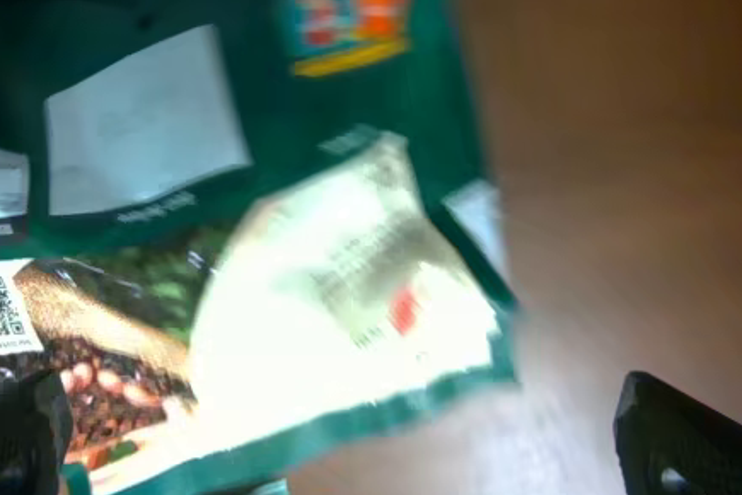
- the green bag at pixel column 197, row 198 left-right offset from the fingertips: Left: 4.4 cm.
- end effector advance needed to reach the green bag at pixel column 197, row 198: 7.6 cm.
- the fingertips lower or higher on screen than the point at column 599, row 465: Higher.
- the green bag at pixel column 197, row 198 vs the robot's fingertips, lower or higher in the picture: Higher.
